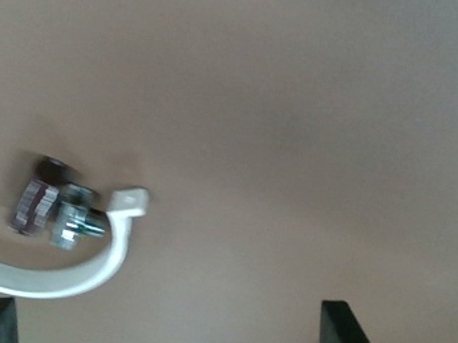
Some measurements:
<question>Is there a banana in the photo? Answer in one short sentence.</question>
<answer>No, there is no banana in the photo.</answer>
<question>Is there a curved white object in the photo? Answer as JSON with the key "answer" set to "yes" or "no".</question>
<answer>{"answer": "yes"}</answer>
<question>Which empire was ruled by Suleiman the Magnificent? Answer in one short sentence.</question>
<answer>Suleiman the Magnificent ruled the Ottoman Empire.</answer>
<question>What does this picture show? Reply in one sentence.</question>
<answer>A plain beige-grey surface with a white curved piece and a dark and silver object at the left, plus dark gripper tips at the bottom edge.</answer>
<question>Is the white curved clamp near column 37, row 273 less than 10 inches from where the fingers end? Return a boolean.</question>
<answer>false</answer>
